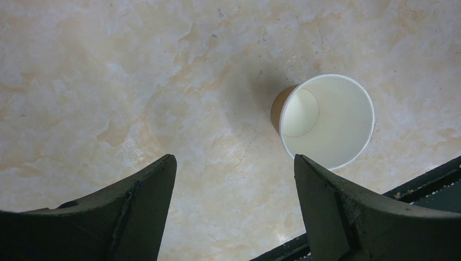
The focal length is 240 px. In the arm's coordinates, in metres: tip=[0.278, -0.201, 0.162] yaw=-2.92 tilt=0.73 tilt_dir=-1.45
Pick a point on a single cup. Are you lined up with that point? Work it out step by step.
Single cup: pixel (330, 120)
Spot straight below the gripper: (223, 129)
Offset right in the picture ≈ 0.123 m
Offset up in the picture ≈ 0.012 m
Picture right, in the arm's axes = (cos(yaw), sin(yaw)) = (cos(-2.92), sin(-2.92)) = (-0.976, -0.220)
Picture up, in the arm's axes = (-sin(yaw), cos(yaw)) = (0.220, -0.976)
Move = offset right × picture right + offset up × picture up = 0.123 × (-0.976, -0.220) + 0.012 × (0.220, -0.976) = (-0.117, -0.039) m
Goal = tip + move = (0.278, -0.201) + (-0.117, -0.039) = (0.161, -0.240) m
Length of the move = √((-0.117)² + (-0.039)²) = 0.123 m
Lined up (within 0.02 m)? 0.123 ≥ 0.02, so no
